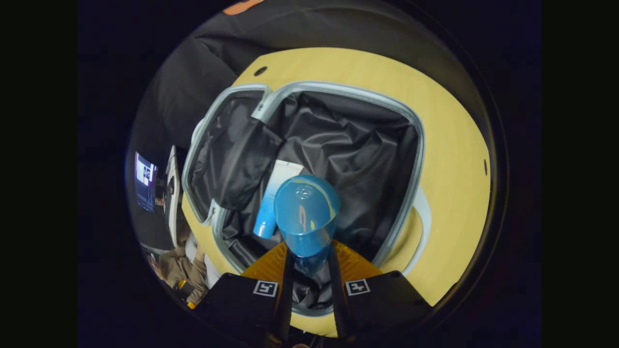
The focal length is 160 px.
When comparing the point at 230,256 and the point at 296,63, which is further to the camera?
the point at 296,63

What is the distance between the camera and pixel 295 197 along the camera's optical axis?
0.08 m

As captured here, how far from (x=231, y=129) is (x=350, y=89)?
0.28 m

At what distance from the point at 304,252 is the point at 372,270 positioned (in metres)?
0.05

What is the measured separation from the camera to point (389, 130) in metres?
0.19

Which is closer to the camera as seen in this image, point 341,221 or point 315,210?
point 315,210

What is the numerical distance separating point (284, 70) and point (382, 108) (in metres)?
0.36

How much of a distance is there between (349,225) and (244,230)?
18.6 centimetres

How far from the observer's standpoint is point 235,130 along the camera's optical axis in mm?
309

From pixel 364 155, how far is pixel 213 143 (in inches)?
14.39

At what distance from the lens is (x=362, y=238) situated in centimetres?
18.4

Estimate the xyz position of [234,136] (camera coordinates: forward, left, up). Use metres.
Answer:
(0.305, 0.172, 0.105)

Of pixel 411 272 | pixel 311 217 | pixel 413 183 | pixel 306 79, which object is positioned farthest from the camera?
pixel 306 79

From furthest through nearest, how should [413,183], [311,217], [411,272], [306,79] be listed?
[306,79]
[411,272]
[413,183]
[311,217]

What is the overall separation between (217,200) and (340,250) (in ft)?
0.66

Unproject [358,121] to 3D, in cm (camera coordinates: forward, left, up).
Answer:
(21.7, -7.6, 10.0)

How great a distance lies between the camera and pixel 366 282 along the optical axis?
0.06 meters

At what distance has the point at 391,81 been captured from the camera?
23.1 centimetres

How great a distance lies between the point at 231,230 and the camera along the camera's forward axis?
22.8cm

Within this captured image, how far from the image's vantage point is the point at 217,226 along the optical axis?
0.703 ft

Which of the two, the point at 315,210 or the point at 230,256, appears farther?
the point at 230,256

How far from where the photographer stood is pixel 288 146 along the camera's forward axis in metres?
0.26

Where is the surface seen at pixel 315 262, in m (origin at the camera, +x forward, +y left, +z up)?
(0.111, -0.004, -0.082)
